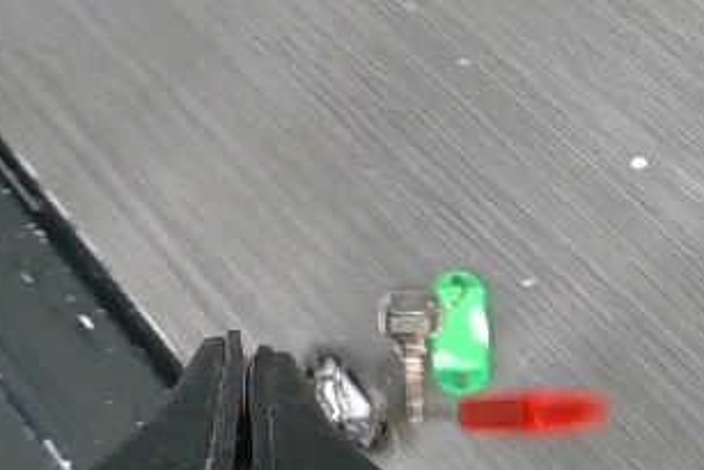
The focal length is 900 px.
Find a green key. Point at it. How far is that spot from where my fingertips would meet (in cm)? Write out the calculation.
Where the fingertips would meet: pixel (245, 364), depth: about 14.9 cm
Green key: pixel (459, 349), depth: about 34.7 cm
Forward = object depth - fingertip depth = 34.7 - 14.9 = 19.8 cm
Right of the fingertips: about 7.9 cm
Down from the fingertips: about 1.8 cm
Distance = sqrt(forward^2 + right^2 + down^2) = sqrt(19.8^2 + 7.9^2 + 1.8^2) = 21.4 cm
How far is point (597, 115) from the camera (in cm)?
34.9
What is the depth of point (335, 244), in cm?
37.1
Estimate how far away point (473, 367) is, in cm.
34.4
